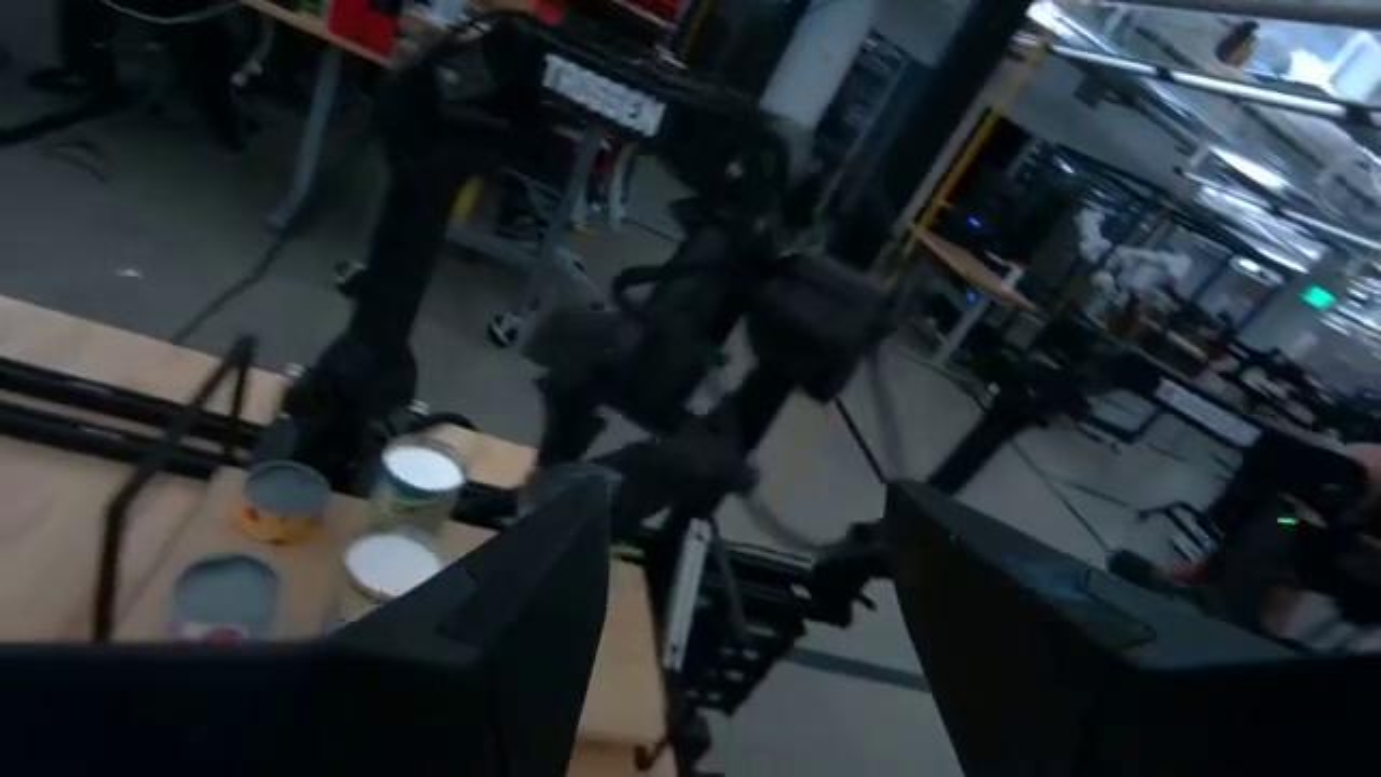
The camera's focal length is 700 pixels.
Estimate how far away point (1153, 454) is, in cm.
485.9
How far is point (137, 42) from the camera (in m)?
2.778
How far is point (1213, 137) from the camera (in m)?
4.383
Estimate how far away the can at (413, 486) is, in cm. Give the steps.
Actual size ≈ 6.4 cm
Opposite edges: (377, 485), (461, 489)
Apparent size = sqrt((461 - 377)^2 + (489 - 485)^2) = 84 px
Distance from the camera = focal length * actual size / apparent size = 700 * 6.4 / 84 = 53.3 cm
